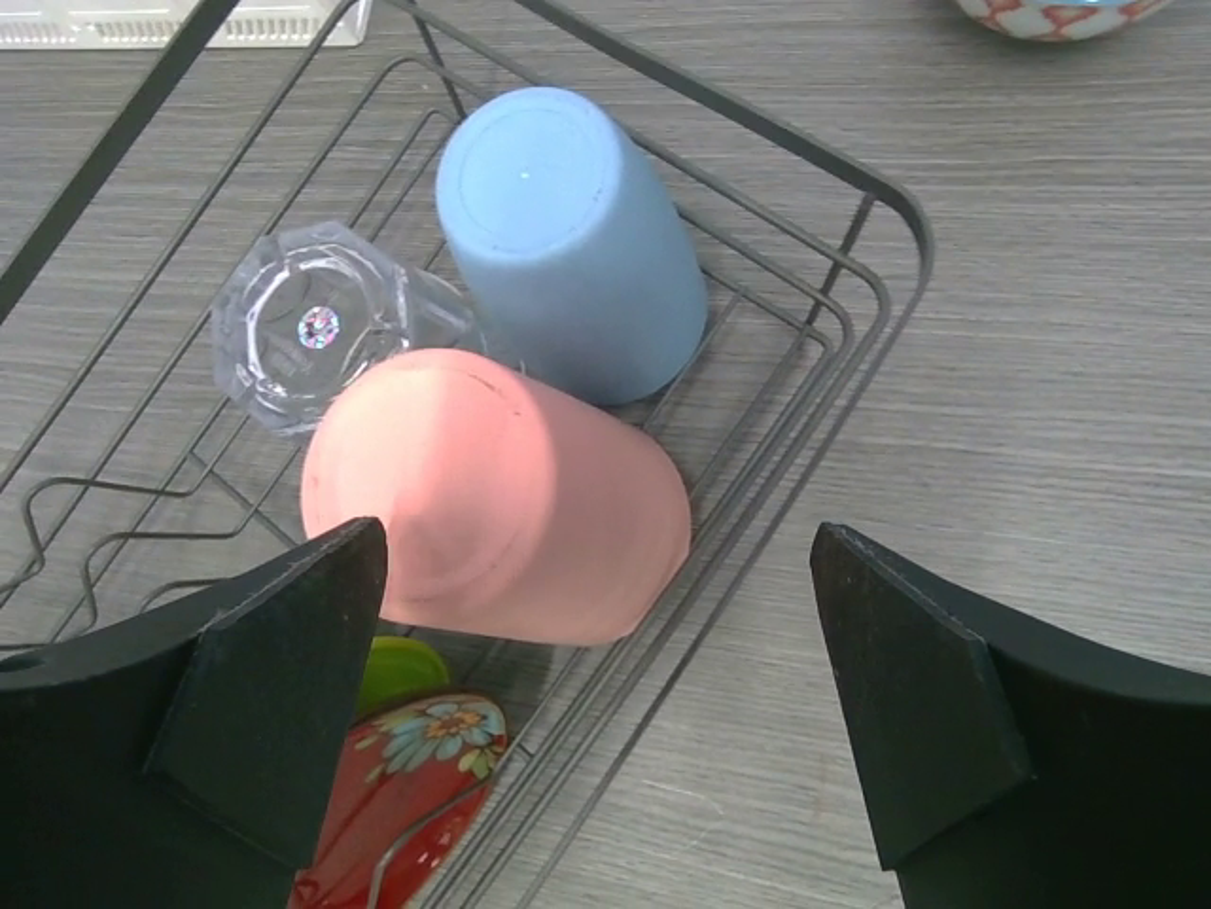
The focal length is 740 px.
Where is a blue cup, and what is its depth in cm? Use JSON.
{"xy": [570, 237], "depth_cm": 18.7}
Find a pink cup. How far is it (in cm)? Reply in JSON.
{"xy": [494, 499], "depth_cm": 15.2}
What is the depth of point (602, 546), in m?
0.186
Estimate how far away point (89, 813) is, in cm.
6.7
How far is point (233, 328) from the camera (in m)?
0.229
